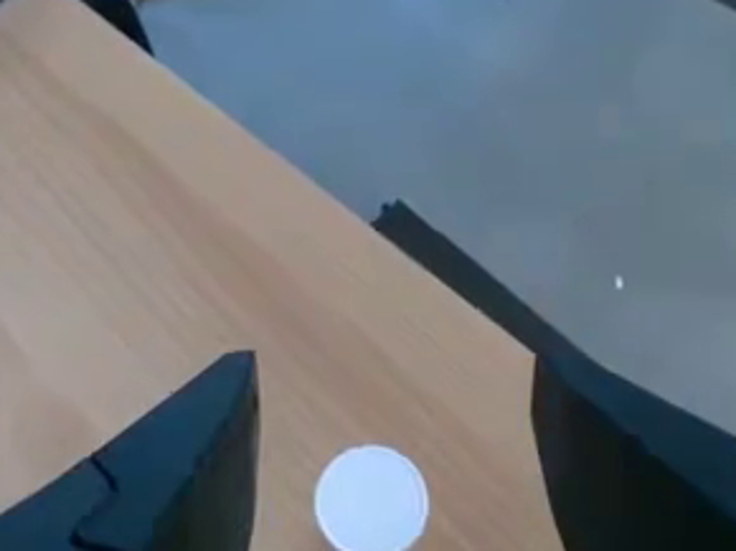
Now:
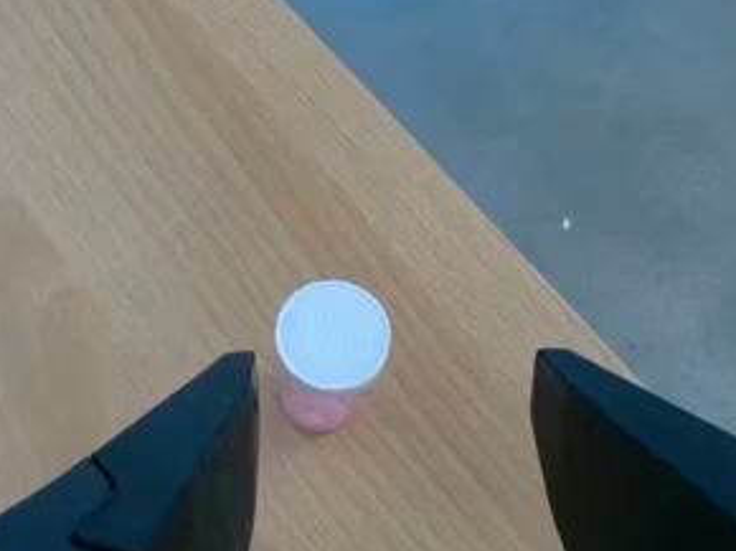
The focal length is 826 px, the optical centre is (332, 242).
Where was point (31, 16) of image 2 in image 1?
[53, 217]
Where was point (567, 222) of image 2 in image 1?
[619, 281]
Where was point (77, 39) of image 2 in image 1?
[97, 231]
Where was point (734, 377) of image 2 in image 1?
out of view
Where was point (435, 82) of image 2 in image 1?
[461, 167]
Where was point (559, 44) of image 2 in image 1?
[576, 108]
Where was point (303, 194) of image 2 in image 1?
[328, 345]
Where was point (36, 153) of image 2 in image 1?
[73, 348]
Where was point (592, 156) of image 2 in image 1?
[631, 211]
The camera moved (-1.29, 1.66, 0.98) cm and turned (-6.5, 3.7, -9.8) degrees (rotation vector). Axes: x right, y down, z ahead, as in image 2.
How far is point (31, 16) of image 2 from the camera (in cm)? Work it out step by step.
In image 1: (53, 217)
Lens distortion: small
Corrected for the turn = (53, 217) rotated by (6.5, -3.7, 9.8) degrees = (5, 67)
Parallax in y = 67 − 16 = 51 px
Pixels from centre = 67 − 242 = -175 px
Depth = (focal length × move down − pixels from centre × move ahead) / parallax = (826 × 1.66 − (-175) × 0.98) / 51 = (1371.16 − (-171.5)) / 51 = 1542.66 / 51 = 30.2 cm
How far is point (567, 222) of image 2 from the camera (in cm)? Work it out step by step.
In image 1: (619, 281)
Lens distortion: small
Corrected for the turn = (619, 281) rotated by (6.5, -3.7, 9.8) degrees = (558, 231)
Parallax in x = 558 − 567 = -9 px, too small to triangulate
Depth ≈ 137.8 cm
